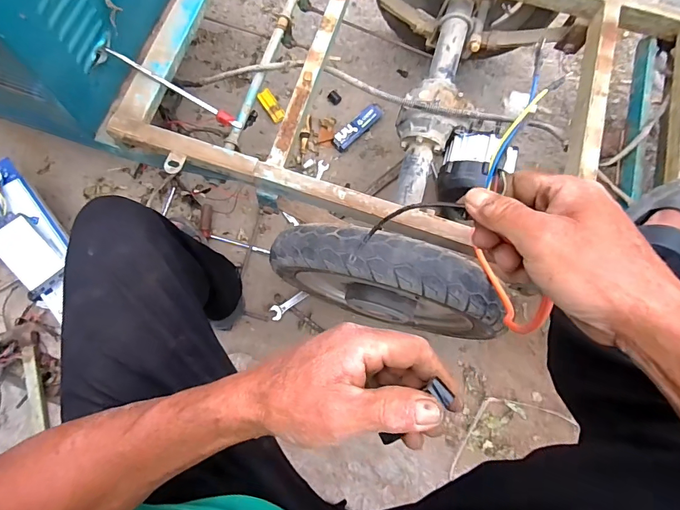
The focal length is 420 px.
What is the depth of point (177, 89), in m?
0.74
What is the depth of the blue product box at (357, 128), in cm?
108.7
